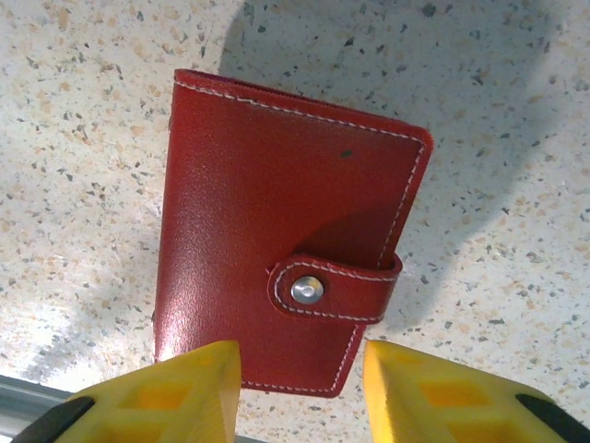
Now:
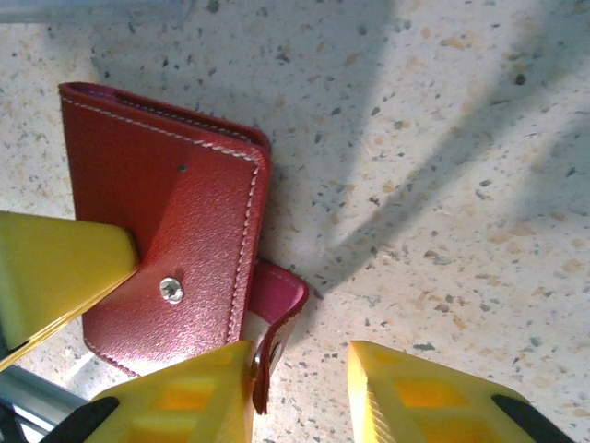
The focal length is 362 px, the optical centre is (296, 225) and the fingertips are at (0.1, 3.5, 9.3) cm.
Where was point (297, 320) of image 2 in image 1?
[393, 300]
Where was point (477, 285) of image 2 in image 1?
[554, 279]
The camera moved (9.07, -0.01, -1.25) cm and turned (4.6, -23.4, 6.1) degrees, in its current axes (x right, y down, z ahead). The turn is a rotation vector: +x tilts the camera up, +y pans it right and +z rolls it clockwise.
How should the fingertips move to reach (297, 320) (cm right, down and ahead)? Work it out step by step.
In image 1: (393, 300)
Lens distortion: small
With the camera's turn undone = (393, 300) rotated by (-4.6, 23.4, -6.1) degrees = (600, 330)
Disparity in x = 600 − 297 = 303 px
Pixels from centre = 600 − 296 = 304 px
Depth = (focal length × move right − pixels from centre × move ahead) / disparity = (362 × 9.07 − 304 × (-1.25)) / 303 = (3283.34 − (-380)) / 303 = 3663.34 / 303 = 12.1 cm
Right of the camera = (x − centre x) × depth / focal length = (297 − 296) × 12.1 / 362 = 0.0 cm
Down from the camera = (y − centre y) × depth / focal length = (320 − 225) × 12.1 / 362 = 3.2 cm
Offset = (right, down, depth) − fingertips = (0.0, 3.2, 12.1) − (0.1, 3.5, 9.3) = (-0.1, -0.3, 2.8) cm
Between the fingers? no
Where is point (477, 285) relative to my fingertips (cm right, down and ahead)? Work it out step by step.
In image 1: (554, 279)
Lens distortion: small
With the camera's turn undone = (554, 279) rotated by (-4.6, 23.4, -6.1) degrees = (916, 295)
Disparity in x = 916 − 477 = 439 px
Pixels from centre = 916 − 296 = 620 px
Depth = (focal length × move right − pixels from centre × move ahead) / disparity = (362 × 9.07 − 620 × (-1.25)) / 439 = (3283.34 − (-775)) / 439 = 4058.34 / 439 = 9.2 cm
Right of the camera = (x − centre x) × depth / focal length = (477 − 296) × 9.2 / 362 = 4.6 cm
Down from the camera = (y − centre y) × depth / focal length = (285 − 225) × 9.2 / 362 = 1.5 cm
Offset = (right, down, depth) − fingertips = (4.6, 1.5, 9.2) − (0.1, 3.5, 9.3) = (4.5, -2.0, -0.1) cm
Between the fingers? maybe
